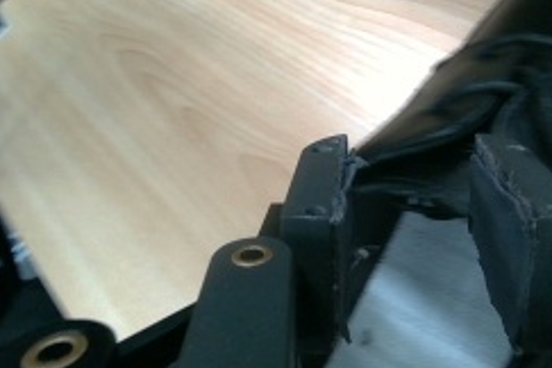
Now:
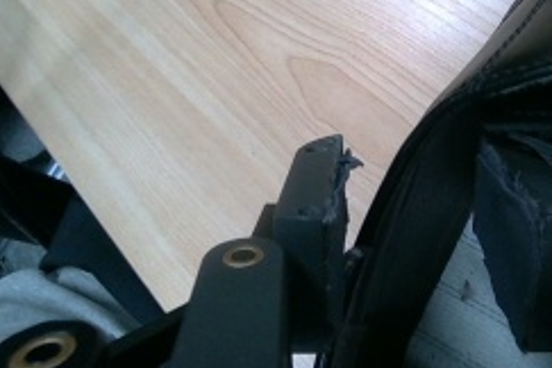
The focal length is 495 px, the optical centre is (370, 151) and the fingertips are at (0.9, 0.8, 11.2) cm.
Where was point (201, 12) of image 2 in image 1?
[171, 117]
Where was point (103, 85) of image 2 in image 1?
[76, 174]
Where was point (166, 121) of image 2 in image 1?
[130, 206]
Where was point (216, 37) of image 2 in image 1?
[182, 137]
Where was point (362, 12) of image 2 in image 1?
[303, 121]
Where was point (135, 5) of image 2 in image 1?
[114, 109]
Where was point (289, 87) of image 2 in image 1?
[240, 179]
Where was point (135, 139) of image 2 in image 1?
[99, 222]
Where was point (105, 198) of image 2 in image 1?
[65, 274]
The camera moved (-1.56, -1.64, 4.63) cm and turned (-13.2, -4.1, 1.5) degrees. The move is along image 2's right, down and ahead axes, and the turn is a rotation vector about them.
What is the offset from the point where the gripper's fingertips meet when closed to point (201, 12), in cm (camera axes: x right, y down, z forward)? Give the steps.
Same point in image 1: (171, 117)
Lens distortion: small
Corrected for the turn = (171, 117) rotated by (13.2, 4.1, -1.5) degrees = (201, 6)
Parallax in y = 6 - 12 = -6 px, too small to triangulate
Depth by eye: about 25.3 cm
Right of the camera = (x - centre x) * depth / focal length = (201 - 370) * 25.3 / 495 = -8.6 cm
Down from the camera = (y - centre y) * depth / focal length = (12 - 151) * 25.3 / 495 = -7.1 cm
Offset = (right, down, depth) - fingertips = (-8.6, -7.1, 25.3) - (0.9, 0.8, 11.2) = (-9.5, -7.9, 14.1) cm
Between the fingers? no
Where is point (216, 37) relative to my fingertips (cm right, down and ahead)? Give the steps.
Same point in image 1: (182, 137)
Lens distortion: small, but there's too little parallax to triangulate reliably
Depth by eye: about 24.6 cm
Right of the camera = (x - centre x) * depth / focal length = (216 - 370) * 24.6 / 495 = -7.7 cm
Down from the camera = (y - centre y) * depth / focal length = (37 - 151) * 24.6 / 495 = -5.7 cm
Offset = (right, down, depth) - fingertips = (-7.7, -5.7, 24.6) - (0.9, 0.8, 11.2) = (-8.6, -6.5, 13.4) cm
Between the fingers? no
